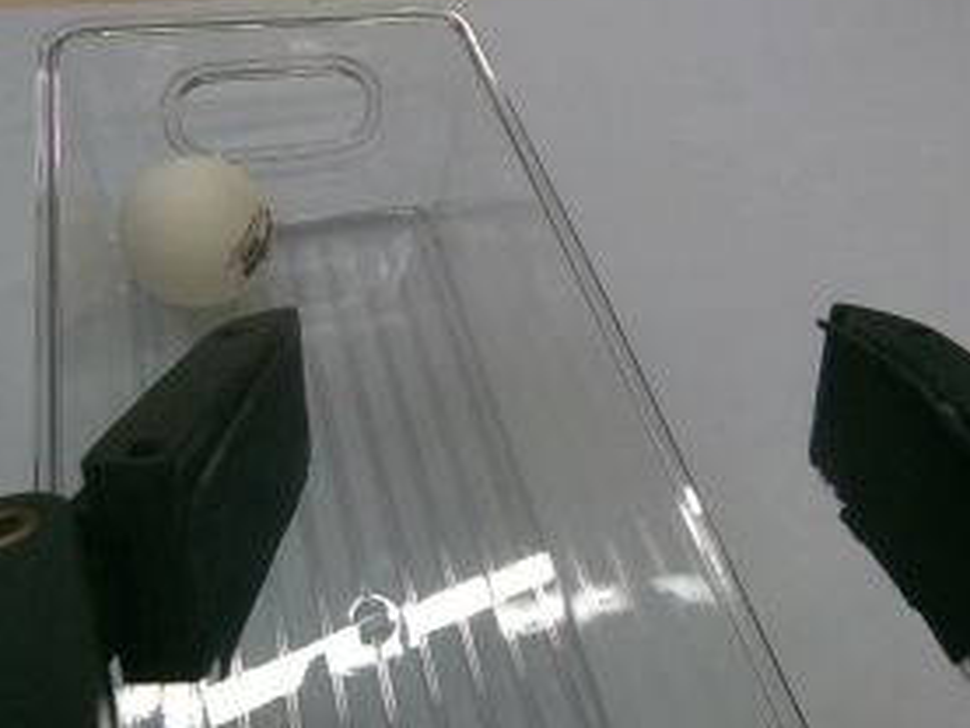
the printed ping-pong ball width estimate	3.7 cm.
the printed ping-pong ball camera range	18.7 cm.
